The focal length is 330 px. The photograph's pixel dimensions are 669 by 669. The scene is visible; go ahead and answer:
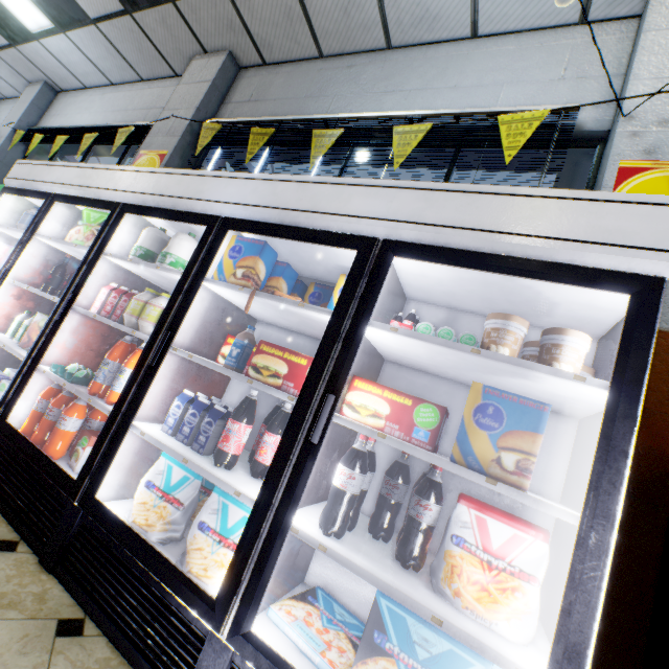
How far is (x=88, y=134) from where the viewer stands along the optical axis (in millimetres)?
5129

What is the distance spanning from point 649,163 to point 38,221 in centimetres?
452

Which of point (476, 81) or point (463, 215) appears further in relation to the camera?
point (476, 81)

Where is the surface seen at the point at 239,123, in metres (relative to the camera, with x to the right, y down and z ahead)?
(-1.14, -2.53, 4.02)

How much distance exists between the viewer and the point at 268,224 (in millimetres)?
1828

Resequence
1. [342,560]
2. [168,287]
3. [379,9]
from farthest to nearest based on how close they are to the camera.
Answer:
[379,9]
[168,287]
[342,560]

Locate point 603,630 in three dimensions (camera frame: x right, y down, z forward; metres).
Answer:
(1.21, 1.33, 1.50)

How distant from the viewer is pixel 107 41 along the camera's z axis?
5.11 m

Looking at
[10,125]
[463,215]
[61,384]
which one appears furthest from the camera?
[10,125]

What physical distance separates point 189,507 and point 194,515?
0.27 meters

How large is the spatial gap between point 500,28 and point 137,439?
4.54m

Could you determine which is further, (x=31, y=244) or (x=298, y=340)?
(x=31, y=244)

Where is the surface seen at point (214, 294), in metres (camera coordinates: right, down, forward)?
(-0.74, -0.25, 2.08)

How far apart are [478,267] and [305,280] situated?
137 centimetres

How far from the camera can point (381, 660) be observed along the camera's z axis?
1.13 m

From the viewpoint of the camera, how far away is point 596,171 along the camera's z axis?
2527mm

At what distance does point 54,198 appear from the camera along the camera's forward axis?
285 cm

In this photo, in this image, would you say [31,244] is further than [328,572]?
Yes

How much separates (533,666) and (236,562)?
1.01 m

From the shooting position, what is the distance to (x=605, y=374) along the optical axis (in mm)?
1405

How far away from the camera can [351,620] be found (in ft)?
5.10

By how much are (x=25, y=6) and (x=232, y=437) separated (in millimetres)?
7720

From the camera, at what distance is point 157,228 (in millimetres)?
2699
